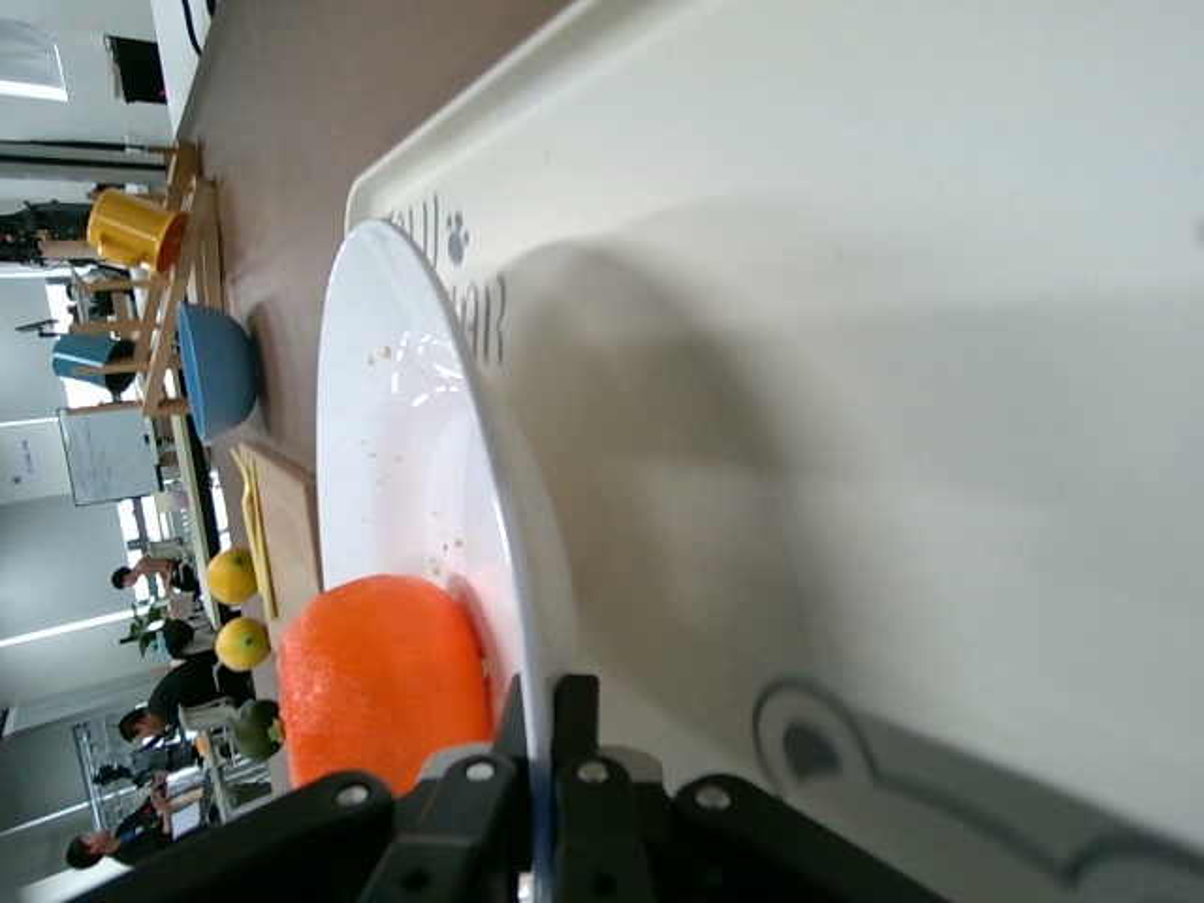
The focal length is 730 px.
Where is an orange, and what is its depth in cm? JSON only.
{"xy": [379, 663], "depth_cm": 20.8}
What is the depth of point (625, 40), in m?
0.179
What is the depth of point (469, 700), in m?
0.212
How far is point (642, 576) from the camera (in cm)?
20.8
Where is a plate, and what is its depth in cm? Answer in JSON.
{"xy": [433, 490], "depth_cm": 25.9}
